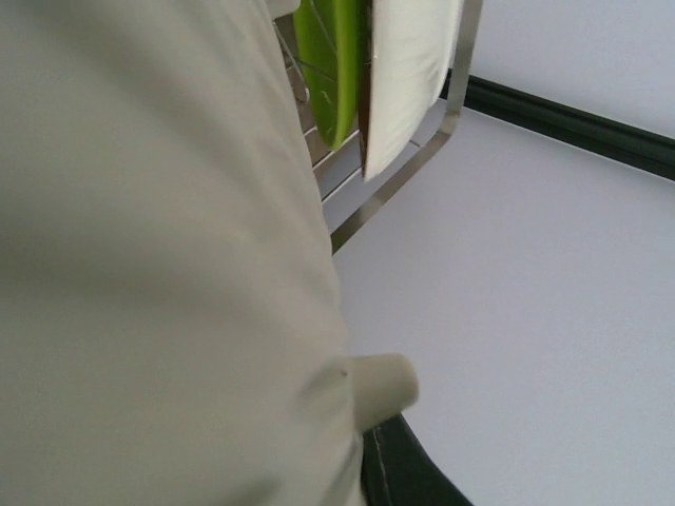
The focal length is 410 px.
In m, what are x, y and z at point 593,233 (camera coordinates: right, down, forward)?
(0.268, -0.020, 0.424)

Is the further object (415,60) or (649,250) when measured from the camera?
(649,250)

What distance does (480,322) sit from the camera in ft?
1.260

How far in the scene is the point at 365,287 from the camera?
41.7 cm

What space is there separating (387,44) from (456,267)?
0.981ft

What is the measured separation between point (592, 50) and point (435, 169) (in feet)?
0.667

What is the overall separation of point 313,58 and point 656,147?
0.415 meters

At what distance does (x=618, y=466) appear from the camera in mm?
309

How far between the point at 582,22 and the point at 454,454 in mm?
445

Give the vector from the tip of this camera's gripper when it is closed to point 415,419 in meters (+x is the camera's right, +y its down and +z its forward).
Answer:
(0.065, 0.105, 0.248)

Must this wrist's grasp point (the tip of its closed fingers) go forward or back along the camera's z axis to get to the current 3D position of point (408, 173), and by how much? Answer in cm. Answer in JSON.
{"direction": "forward", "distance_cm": 22.7}

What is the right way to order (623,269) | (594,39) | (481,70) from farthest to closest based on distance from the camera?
(481,70) > (594,39) > (623,269)

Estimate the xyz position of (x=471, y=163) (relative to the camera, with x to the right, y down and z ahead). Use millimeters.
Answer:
(164, -107, 494)

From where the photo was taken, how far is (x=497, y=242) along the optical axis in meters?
0.430

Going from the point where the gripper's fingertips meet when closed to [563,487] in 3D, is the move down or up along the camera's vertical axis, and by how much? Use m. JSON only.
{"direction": "down", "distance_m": 0.142}

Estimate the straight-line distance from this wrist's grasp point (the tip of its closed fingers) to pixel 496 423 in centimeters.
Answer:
29.2

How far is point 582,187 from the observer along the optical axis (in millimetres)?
458

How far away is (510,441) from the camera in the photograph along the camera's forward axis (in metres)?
0.326

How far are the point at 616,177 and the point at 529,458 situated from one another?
1.078 ft

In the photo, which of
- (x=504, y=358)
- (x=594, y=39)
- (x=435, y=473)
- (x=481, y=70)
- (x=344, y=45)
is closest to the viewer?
(x=435, y=473)

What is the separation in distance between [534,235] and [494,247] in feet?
0.149

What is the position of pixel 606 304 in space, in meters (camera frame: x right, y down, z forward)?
(0.253, 0.048, 0.380)

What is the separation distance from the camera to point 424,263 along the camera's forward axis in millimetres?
425

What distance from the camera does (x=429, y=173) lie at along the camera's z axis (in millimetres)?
493

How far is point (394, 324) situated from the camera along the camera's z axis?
39.1cm

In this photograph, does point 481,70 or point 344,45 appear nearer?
point 344,45
